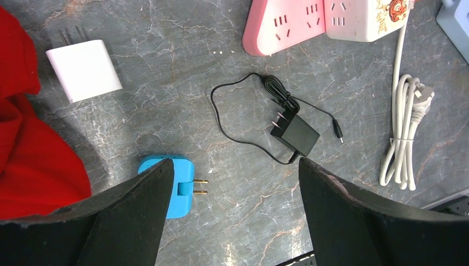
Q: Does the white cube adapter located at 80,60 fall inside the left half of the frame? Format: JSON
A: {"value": "yes"}
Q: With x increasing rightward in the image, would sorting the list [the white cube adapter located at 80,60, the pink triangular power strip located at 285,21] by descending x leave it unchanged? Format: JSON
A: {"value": "no"}
